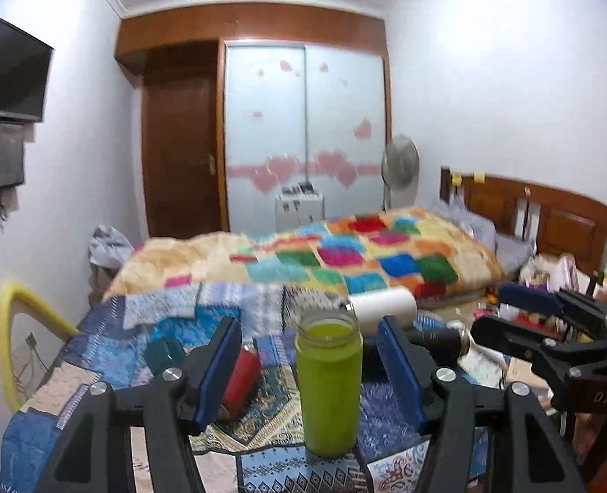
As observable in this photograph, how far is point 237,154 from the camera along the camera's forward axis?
2.109 m

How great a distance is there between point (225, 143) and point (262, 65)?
2.515 feet

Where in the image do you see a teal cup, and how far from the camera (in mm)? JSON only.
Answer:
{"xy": [162, 354], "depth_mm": 344}

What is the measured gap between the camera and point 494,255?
0.999 metres

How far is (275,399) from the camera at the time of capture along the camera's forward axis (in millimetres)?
341

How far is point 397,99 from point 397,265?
6.180 feet

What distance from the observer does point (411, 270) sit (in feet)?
3.008

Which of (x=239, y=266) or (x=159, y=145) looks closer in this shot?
(x=239, y=266)

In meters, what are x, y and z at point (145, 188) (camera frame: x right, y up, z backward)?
(-1.683, 0.619, -2.499)

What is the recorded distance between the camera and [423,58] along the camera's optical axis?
5.260 ft

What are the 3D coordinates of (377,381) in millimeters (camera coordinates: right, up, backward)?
(112, -206, -367)

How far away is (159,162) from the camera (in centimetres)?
246.1

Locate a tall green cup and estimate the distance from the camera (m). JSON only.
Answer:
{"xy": [330, 382], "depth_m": 0.208}

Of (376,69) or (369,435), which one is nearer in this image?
(369,435)

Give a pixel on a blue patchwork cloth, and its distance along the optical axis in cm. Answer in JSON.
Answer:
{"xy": [265, 474], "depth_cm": 21.7}

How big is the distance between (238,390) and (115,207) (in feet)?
7.631

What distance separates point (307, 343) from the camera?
21.3 cm

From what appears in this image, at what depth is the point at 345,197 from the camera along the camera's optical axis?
238.6cm

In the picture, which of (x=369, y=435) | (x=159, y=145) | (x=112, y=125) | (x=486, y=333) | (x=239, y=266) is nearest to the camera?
(x=486, y=333)

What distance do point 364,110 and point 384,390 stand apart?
7.846ft
